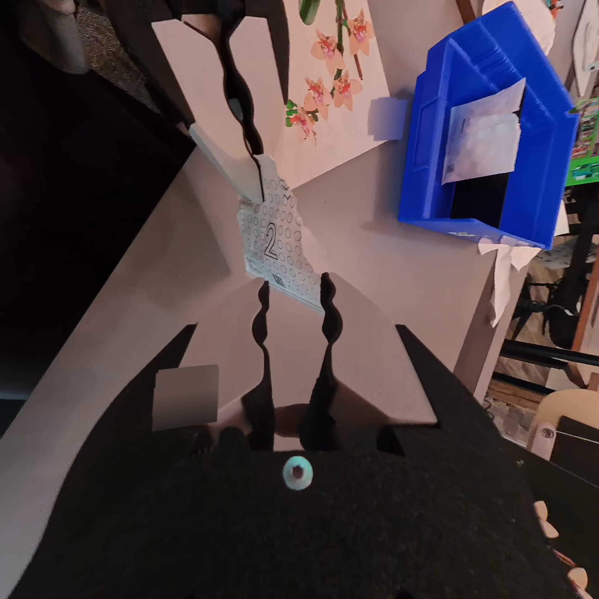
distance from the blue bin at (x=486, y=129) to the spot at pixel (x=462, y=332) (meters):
0.35
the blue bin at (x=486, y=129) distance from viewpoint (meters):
0.34
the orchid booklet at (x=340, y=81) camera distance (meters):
0.27
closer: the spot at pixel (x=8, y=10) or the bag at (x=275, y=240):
bag at (x=275, y=240)
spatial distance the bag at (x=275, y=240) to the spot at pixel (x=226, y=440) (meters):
0.13
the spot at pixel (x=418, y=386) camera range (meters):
0.07
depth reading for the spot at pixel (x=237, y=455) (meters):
0.05
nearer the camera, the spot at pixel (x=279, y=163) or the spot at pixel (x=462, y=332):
spot at pixel (x=279, y=163)
